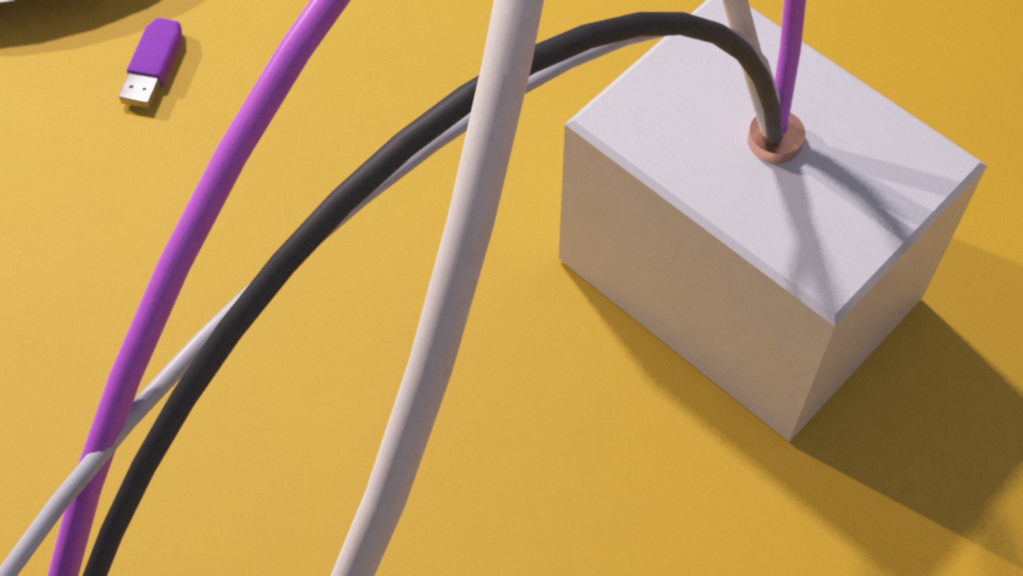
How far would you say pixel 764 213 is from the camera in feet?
1.422

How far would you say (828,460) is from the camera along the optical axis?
1.592 feet

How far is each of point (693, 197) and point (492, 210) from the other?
240 mm

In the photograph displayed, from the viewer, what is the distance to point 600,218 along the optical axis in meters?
0.478

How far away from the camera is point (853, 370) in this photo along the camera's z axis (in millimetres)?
498

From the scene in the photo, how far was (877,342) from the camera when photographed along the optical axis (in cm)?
50.0

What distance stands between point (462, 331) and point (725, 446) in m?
0.290

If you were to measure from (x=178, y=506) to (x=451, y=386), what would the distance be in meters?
0.100

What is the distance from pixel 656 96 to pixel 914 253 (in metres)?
0.094

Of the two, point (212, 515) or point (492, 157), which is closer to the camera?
point (492, 157)

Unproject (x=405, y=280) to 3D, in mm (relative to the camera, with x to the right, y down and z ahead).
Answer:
(-39, -3, 521)

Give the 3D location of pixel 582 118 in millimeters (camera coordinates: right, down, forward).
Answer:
(22, -53, 452)

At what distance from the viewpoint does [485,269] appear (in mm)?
524

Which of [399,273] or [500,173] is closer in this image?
[500,173]

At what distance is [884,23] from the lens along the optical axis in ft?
1.906

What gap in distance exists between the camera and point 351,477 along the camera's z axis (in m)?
0.483

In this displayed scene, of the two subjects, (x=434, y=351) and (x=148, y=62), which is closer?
(x=434, y=351)
